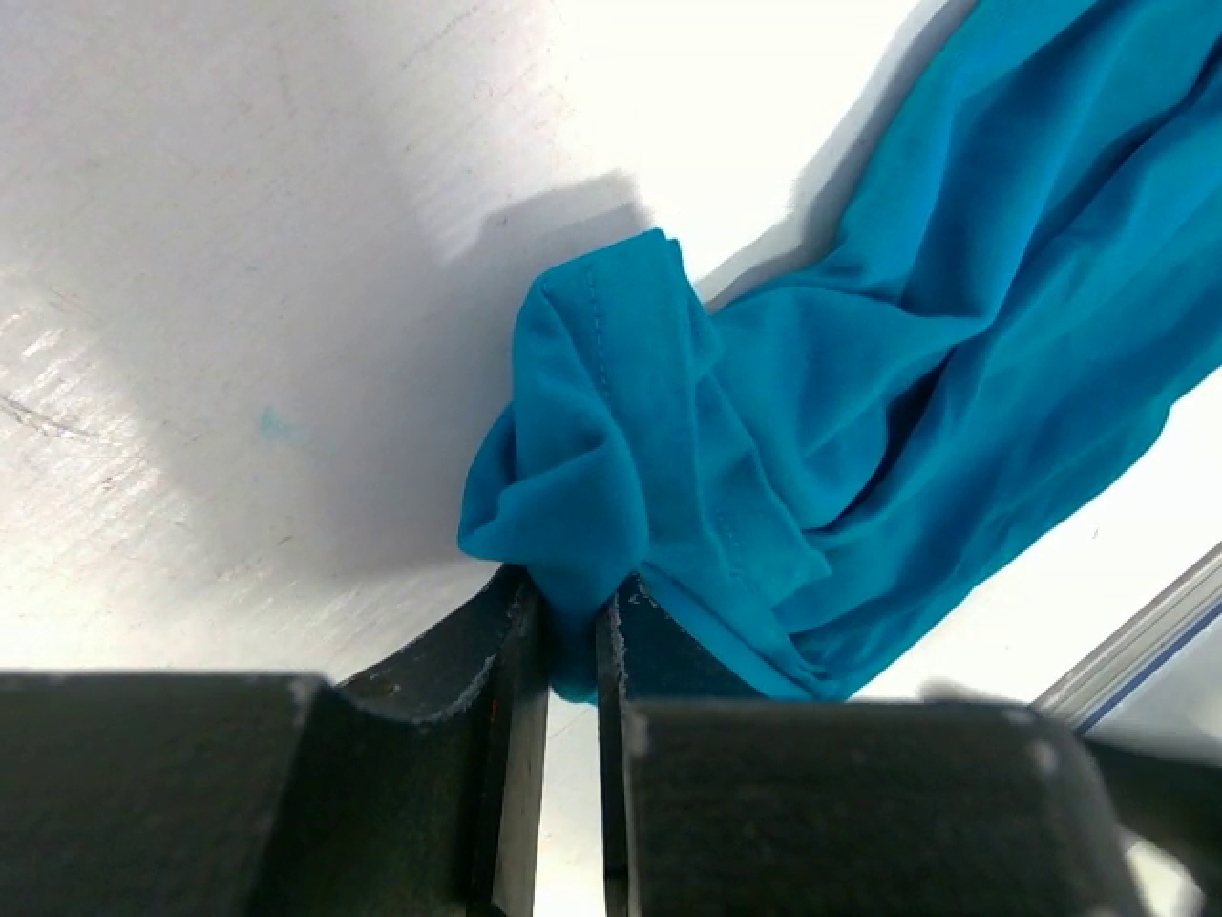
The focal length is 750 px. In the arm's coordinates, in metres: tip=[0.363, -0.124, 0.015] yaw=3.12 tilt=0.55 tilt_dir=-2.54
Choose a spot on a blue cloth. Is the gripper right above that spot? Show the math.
Blue cloth: at (816, 459)
Where the gripper would land: (563, 530)
Offset right in the image: about 0.050 m
Offset up in the image: about 0.013 m
Image right, in the arm's axes = (cos(yaw), sin(yaw)) = (cos(3.12), sin(3.12)) = (-1.000, 0.022)
Image up, in the arm's axes = (-sin(yaw), cos(yaw)) = (-0.022, -1.000)
Move = offset right * image right + offset up * image up = 0.050 * (-1.000, 0.022) + 0.013 * (-0.022, -1.000) = (-0.050, -0.012) m
Goal = tip + move = (0.363, -0.124) + (-0.050, -0.012) = (0.313, -0.136) m
Distance to move = sqrt((-0.050)^2 + (-0.012)^2) = 0.051 m
Lined up (within 0.02 m)? 0.051 >= 0.02, so no
